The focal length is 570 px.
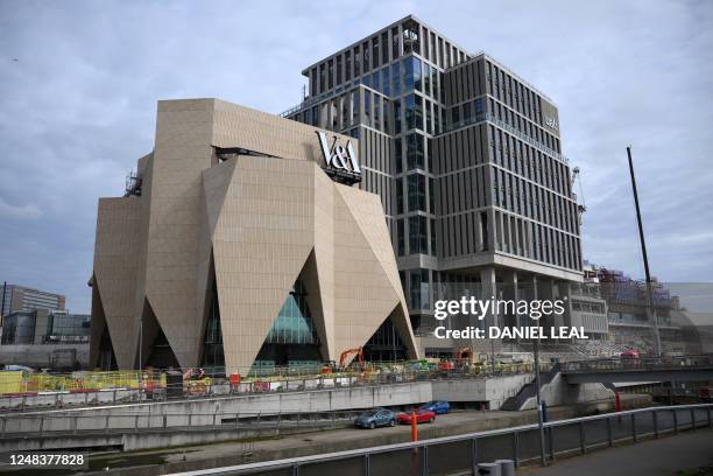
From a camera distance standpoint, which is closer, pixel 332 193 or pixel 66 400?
pixel 66 400

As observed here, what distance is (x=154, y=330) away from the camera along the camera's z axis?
5978 centimetres

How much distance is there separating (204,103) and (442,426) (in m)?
43.9

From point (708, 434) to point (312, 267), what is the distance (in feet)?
132

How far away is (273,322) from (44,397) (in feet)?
79.3

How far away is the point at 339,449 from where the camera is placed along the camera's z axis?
26.1 m

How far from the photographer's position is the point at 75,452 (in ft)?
84.9

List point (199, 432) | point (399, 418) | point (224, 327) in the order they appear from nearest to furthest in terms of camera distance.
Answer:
point (199, 432), point (399, 418), point (224, 327)

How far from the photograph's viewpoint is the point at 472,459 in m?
13.1

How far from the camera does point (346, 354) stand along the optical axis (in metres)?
57.6

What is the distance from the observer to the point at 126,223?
214 ft

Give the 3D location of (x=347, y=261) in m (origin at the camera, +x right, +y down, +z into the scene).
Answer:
(-0.96, 2.63, 62.56)

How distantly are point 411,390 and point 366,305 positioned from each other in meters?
16.8

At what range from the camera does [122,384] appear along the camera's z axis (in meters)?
36.3

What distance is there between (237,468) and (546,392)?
160 ft

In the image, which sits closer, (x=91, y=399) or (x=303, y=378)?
(x=91, y=399)

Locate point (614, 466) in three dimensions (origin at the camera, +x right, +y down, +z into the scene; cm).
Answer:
(705, 622, 1551)

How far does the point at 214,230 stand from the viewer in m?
54.3

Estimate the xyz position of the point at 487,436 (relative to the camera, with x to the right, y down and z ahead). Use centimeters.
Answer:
(315, 477, 1363)

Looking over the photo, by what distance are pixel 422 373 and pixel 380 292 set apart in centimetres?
1519

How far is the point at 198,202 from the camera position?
194 ft

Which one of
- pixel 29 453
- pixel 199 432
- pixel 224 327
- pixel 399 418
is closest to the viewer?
pixel 29 453

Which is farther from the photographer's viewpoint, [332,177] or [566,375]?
[332,177]
